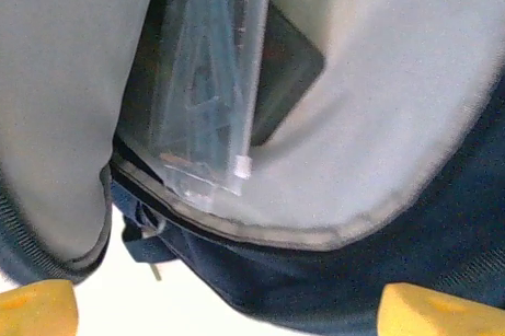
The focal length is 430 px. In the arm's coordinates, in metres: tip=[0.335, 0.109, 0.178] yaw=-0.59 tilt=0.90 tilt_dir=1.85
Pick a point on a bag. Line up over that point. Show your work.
Bag: pixel (422, 247)
Spot straight below the gripper: (427, 242)
Offset right in the image ≈ -0.002 m
Offset up in the image ≈ -0.003 m
Image right, in the arm's axes = (cos(yaw), sin(yaw)) = (cos(-0.59), sin(-0.59)) = (0.831, -0.556)
Image up, in the arm's axes = (-sin(yaw), cos(yaw)) = (0.556, 0.831)
Move = offset right × image right + offset up × image up = -0.002 × (0.831, -0.556) + (-0.003) × (0.556, 0.831) = (-0.003, -0.001) m
New position = tip + move = (0.335, 0.109) + (-0.003, -0.001) = (0.332, 0.108) m
Length of the move = √((-0.003)² + (-0.001)²) = 0.003 m
Lined up already (within 0.02 m)? 0.003 < 0.02, so yes
